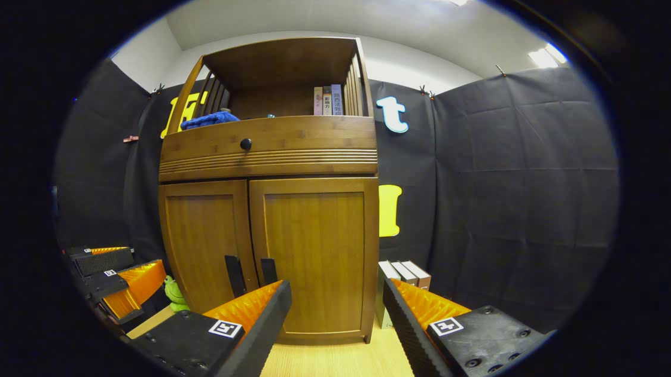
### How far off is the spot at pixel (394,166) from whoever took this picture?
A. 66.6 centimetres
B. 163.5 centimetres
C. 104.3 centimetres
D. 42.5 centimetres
C. 104.3 centimetres

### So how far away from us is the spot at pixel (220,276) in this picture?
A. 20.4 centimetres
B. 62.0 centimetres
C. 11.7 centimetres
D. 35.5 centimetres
D. 35.5 centimetres

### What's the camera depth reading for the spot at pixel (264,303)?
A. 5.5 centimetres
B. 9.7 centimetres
B. 9.7 centimetres

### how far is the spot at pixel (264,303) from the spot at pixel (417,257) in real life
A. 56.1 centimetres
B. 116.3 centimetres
B. 116.3 centimetres

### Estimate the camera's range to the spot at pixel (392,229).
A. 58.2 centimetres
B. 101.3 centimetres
B. 101.3 centimetres

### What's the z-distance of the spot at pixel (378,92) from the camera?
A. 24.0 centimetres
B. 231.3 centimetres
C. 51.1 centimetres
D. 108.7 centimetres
D. 108.7 centimetres

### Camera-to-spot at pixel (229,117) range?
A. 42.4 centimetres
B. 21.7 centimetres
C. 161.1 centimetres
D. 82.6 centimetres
A. 42.4 centimetres

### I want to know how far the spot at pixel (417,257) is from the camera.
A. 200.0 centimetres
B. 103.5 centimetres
B. 103.5 centimetres

